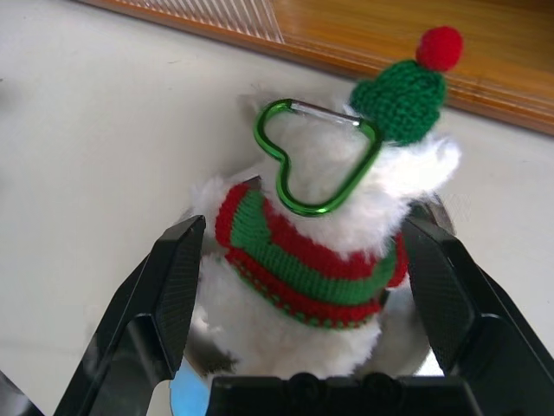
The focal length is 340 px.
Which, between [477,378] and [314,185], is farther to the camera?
[314,185]

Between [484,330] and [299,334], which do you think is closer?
[484,330]

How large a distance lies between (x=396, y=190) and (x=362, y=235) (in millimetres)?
18

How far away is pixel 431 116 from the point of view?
0.098 metres

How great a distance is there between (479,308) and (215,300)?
91 millimetres

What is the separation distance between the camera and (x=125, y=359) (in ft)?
0.212

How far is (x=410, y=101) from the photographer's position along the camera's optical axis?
9.7cm

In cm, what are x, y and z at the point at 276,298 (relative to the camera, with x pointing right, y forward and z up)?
(0.2, 11.9, -3.2)

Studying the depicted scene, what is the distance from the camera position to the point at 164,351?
0.236 ft

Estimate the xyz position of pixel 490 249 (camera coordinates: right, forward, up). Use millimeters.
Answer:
(115, 176, -21)

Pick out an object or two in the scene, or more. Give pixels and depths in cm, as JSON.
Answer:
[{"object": "toy", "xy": [321, 252], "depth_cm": 11.4}]

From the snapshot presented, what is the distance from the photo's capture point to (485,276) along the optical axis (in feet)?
0.246

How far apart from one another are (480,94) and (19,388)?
0.325 meters

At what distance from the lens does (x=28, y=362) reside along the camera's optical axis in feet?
0.705

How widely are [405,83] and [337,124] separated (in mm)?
22

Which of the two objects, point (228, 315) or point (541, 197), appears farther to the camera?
point (541, 197)

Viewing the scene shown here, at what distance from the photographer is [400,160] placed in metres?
0.102

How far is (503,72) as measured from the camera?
0.582 ft
